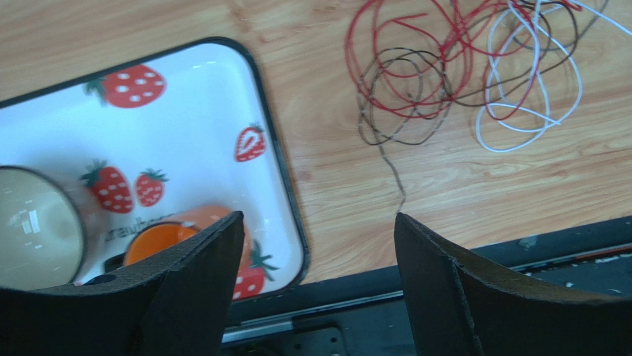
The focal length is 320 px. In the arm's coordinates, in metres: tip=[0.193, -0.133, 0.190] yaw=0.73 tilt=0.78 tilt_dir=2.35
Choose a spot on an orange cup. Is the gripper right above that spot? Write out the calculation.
Orange cup: at (160, 237)
Where the gripper would land: (328, 181)
Gap right in the picture: about -0.132 m
Gap up in the picture: about -0.038 m
Picture right, in the arm's axes = (cos(yaw), sin(yaw)) = (cos(0.73), sin(0.73)) = (0.745, 0.667)
Picture up, in the arm's axes = (-sin(yaw), cos(yaw)) = (-0.667, 0.745)
Move = gap right * picture right + gap up * picture up = -0.132 * (0.745, 0.667) + (-0.038) * (-0.667, 0.745) = (-0.073, -0.116) m
Target = tip + move = (0.193, -0.133) + (-0.073, -0.116) = (0.120, -0.249) m
Length of the move = sqrt((-0.073)^2 + (-0.116)^2) = 0.137 m
Lined up (within 0.02 m)? 0.137 >= 0.02, so no
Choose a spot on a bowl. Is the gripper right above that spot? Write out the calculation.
Bowl: at (30, 223)
Where the gripper would land: (328, 181)
Gap right in the picture: about -0.307 m
Gap up in the picture: about -0.046 m
Picture right, in the arm's axes = (cos(yaw), sin(yaw)) = (cos(0.73), sin(0.73)) = (0.745, 0.667)
Picture up, in the arm's axes = (-sin(yaw), cos(yaw)) = (-0.667, 0.745)
Move = gap right * picture right + gap up * picture up = -0.307 * (0.745, 0.667) + (-0.046) * (-0.667, 0.745) = (-0.198, -0.239) m
Target = tip + move = (0.193, -0.133) + (-0.198, -0.239) = (-0.005, -0.372) m
Length of the move = sqrt((-0.198)^2 + (-0.239)^2) = 0.310 m
Lined up (within 0.02 m)? 0.310 >= 0.02, so no
